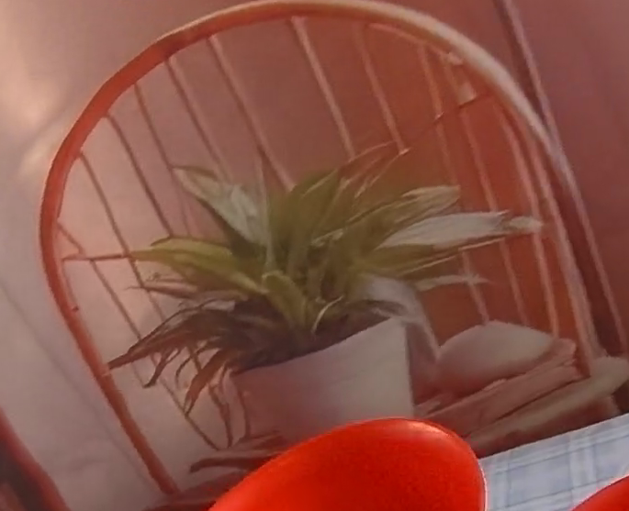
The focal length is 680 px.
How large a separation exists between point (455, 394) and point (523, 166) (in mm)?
181

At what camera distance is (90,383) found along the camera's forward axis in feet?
1.893

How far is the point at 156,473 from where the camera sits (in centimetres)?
60.2

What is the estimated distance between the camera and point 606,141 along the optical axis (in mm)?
422

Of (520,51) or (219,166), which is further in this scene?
(219,166)

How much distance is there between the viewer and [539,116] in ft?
1.391

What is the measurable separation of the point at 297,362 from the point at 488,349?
0.144 metres

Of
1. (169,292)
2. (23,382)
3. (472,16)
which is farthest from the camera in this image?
(23,382)

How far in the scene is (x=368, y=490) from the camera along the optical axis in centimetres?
19.7

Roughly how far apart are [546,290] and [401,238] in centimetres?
11.0

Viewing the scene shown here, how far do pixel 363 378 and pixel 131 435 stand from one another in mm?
226

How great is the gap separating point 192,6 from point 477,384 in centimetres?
34.3

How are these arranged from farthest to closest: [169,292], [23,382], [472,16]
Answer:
1. [23,382]
2. [169,292]
3. [472,16]

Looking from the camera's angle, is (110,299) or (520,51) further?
(110,299)

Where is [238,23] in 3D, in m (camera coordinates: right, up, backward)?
(-0.055, 0.155, -0.442)

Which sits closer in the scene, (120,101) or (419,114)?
(419,114)

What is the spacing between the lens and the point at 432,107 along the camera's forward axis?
0.438m

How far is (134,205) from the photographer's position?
1.658 feet

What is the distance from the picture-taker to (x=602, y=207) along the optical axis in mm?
439

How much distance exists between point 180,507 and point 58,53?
411mm

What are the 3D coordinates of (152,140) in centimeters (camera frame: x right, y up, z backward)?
(-11.7, 8.4, -48.5)

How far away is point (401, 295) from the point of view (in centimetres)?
48.8

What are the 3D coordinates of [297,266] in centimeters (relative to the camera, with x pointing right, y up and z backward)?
(-1.2, -0.8, -49.4)
